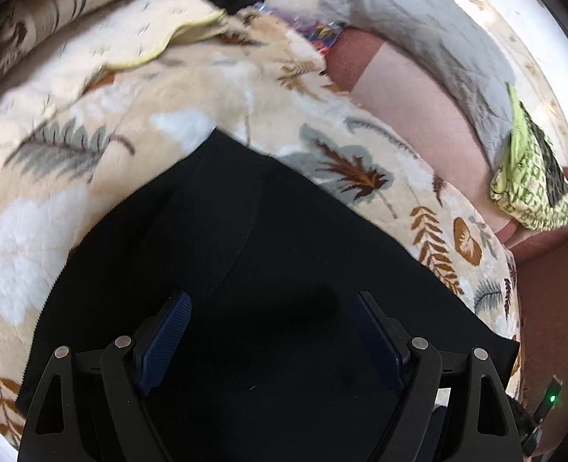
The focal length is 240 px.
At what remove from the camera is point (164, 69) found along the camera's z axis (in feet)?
0.717

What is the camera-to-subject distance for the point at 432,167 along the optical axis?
1.674ft

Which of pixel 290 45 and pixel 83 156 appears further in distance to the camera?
pixel 290 45

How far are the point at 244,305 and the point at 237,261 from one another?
27 mm

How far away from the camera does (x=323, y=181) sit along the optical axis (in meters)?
0.234

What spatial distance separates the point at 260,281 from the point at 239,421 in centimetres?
8.8

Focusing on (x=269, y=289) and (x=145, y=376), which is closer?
(x=145, y=376)

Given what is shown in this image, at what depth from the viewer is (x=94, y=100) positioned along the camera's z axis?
5.92 inches

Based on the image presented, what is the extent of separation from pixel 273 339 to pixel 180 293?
0.061 metres

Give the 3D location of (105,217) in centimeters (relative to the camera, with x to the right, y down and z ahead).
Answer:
(-9.7, -0.8, 10.3)

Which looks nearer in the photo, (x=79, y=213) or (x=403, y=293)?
(x=79, y=213)

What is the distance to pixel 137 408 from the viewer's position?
0.041 m

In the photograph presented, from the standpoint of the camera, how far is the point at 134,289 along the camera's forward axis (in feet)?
0.345

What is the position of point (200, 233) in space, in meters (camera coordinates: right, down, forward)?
(-0.049, 0.001, 0.135)

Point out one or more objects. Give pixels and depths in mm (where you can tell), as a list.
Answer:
- leaf-patterned blanket (62, 214)
- black pants (274, 260): 155 mm

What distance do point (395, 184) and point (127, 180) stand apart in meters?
0.317

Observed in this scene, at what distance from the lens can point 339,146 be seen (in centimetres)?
28.6

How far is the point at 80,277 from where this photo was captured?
0.089m
